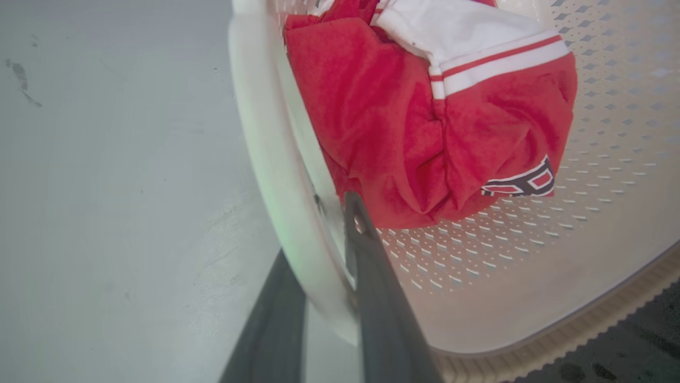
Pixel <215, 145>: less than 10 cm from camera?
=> no
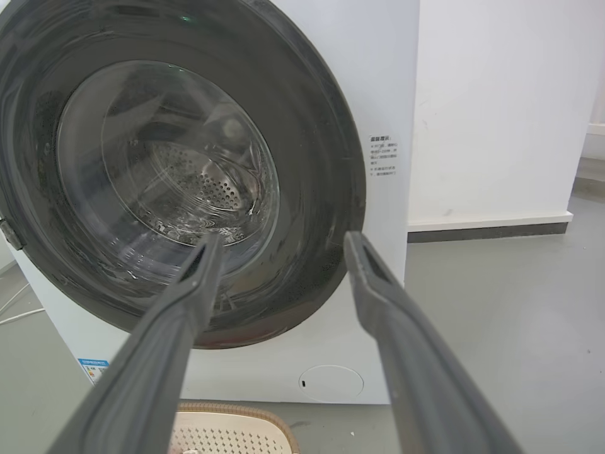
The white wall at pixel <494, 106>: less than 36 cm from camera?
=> no
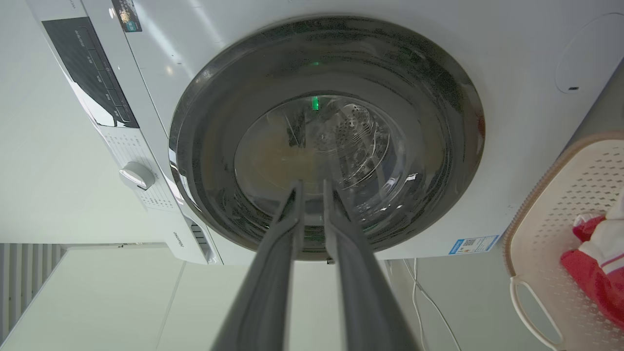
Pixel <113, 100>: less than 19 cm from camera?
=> no
